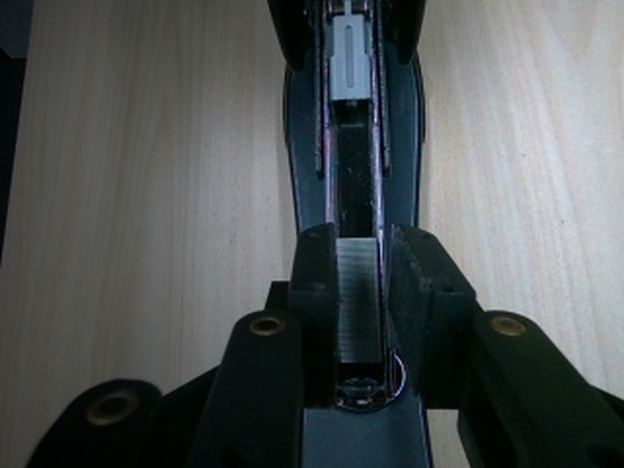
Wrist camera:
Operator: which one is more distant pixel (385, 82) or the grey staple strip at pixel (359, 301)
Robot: Pixel (385, 82)
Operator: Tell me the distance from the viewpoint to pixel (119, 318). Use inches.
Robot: About 6.6 in
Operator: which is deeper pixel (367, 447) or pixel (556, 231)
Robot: Pixel (556, 231)
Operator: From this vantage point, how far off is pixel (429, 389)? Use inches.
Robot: About 3.1 in
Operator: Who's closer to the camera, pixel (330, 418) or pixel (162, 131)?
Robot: Pixel (330, 418)
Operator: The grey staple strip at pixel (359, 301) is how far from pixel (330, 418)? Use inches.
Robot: About 2.0 in
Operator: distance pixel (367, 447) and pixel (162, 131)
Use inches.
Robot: About 5.7 in
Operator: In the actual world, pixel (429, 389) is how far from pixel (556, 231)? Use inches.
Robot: About 4.2 in
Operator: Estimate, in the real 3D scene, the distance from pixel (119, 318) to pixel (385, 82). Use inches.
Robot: About 5.2 in
